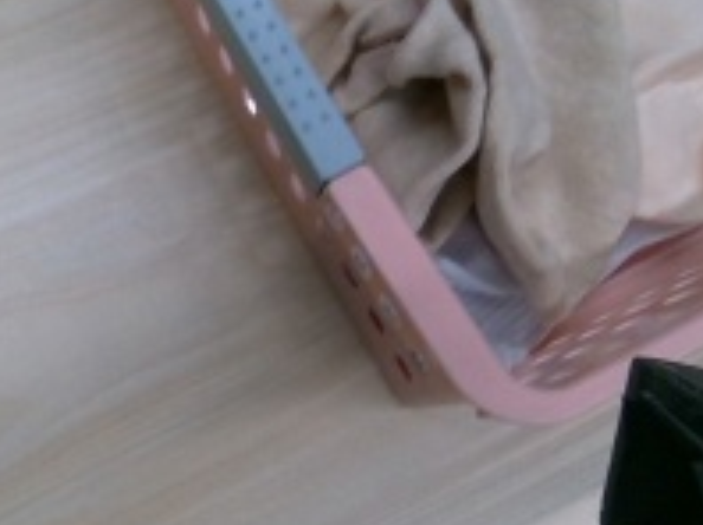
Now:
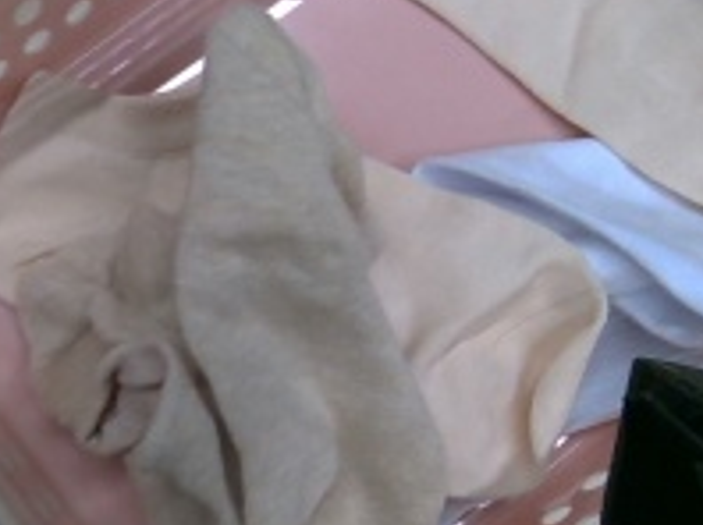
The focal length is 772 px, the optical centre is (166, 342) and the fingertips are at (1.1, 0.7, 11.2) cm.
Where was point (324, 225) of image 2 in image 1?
out of view
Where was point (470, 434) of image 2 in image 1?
[666, 156]
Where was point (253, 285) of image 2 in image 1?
out of view
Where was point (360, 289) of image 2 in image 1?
out of view
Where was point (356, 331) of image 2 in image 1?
[591, 14]
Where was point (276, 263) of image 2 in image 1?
out of view
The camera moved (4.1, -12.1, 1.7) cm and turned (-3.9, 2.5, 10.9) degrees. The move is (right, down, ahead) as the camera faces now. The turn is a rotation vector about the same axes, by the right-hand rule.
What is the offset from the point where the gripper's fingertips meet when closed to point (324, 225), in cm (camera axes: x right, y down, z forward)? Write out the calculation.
Match in image 1: out of view, so can't triangulate
Estimated depth: about 17.5 cm
Right of the camera = (x - centre x) * depth / focal length = (324 - 166) * 17.5 / 772 = 3.6 cm
Down from the camera = (y - centre y) * depth / focal length = (225 - 342) * 17.5 / 772 = -2.7 cm
From the fingertips = (right, down, depth) - fingertips = (3.6, -2.7, 17.5) - (1.1, 0.7, 11.2) = (2.5, -3.4, 6.3) cm
Between the fingers? no
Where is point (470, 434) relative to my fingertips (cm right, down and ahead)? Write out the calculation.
Match in image 1: (666, 156)
Lens distortion: small
With the camera's turn undone = (666, 156) rotated by (3.9, -2.5, -10.9) degrees = (582, 17)
Disparity in y = 17 - 434 = -417 px
Pixels from centre = 17 - 342 = -325 px
Depth = (focal length * move down - pixels from centre * move ahead) / disparity = (772 * (-12.1) - (-325) * 1.7) / (-417) = (-9341.2 - (-552.5)) / (-417) = -8788.7 / (-417) = 21.1 cm
Right of the camera = (x - centre x) * depth / focal length = (470 - 166) * 21.1 / 772 = 8.3 cm
Down from the camera = (y - centre y) * depth / focal length = (434 - 342) * 21.1 / 772 = 2.5 cm
From the fingertips = (right, down, depth) - fingertips = (8.3, 2.5, 21.1) - (1.1, 0.7, 11.2) = (7.2, 1.8, 9.9) cm
Between the fingers? no
